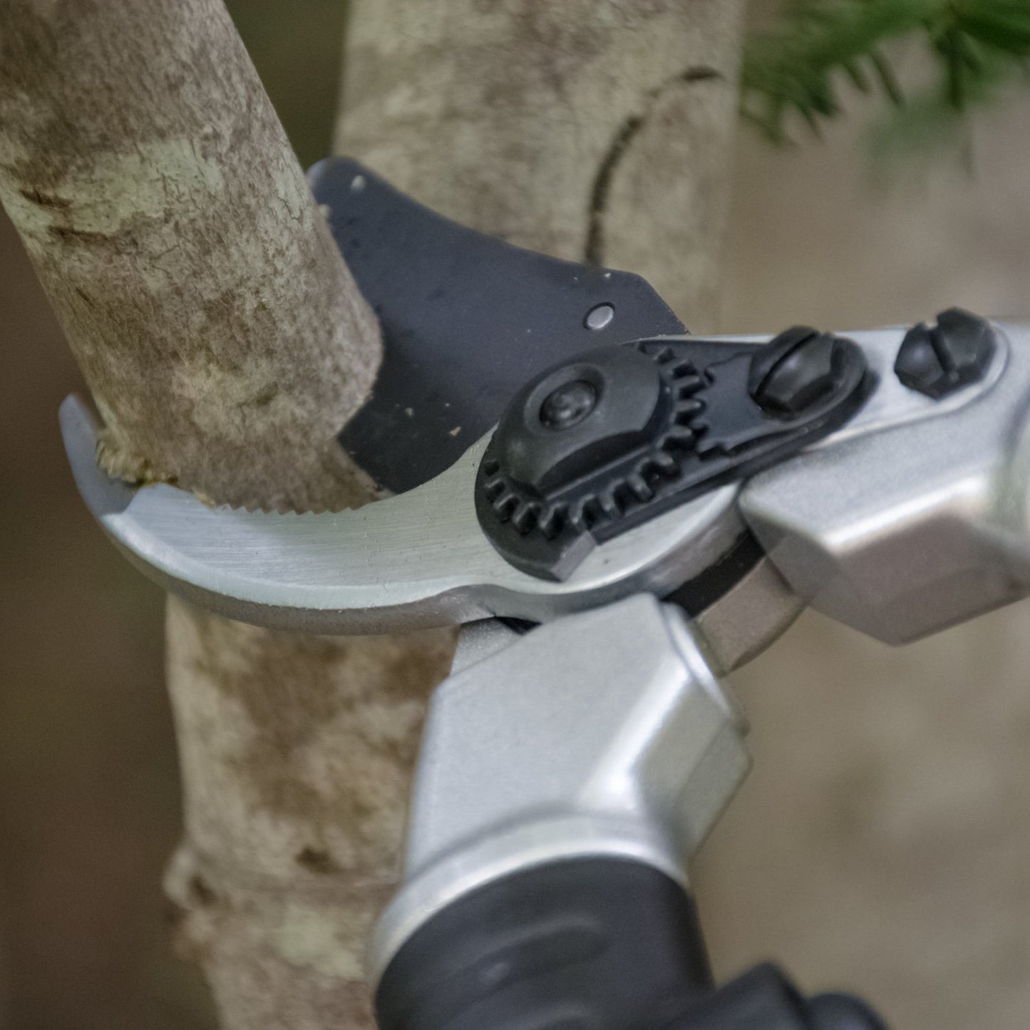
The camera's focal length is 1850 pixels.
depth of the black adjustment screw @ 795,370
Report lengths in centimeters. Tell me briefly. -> The camera sees the black adjustment screw @ 795,370 at a depth of 25.5 centimeters.
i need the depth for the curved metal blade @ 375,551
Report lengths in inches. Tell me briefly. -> Seen from the camera, the curved metal blade @ 375,551 lies at a depth of 11.0 inches.
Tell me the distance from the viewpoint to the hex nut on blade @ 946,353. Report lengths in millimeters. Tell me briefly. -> The hex nut on blade @ 946,353 appears at a camera distance of 248 millimeters.
